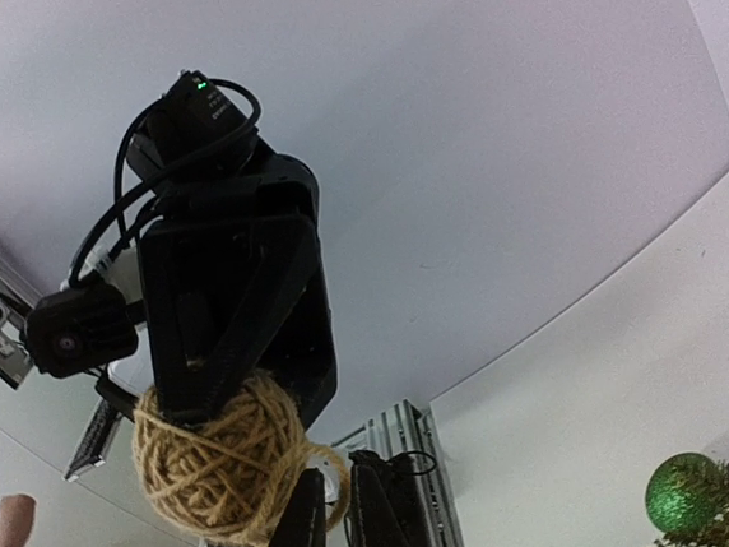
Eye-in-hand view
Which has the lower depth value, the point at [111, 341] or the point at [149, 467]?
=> point at [149, 467]
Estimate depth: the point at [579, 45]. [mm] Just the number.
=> 463
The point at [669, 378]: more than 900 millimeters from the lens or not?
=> nope
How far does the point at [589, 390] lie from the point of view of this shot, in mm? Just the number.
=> 541
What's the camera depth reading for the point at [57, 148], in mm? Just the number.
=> 466
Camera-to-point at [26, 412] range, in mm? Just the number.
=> 1164
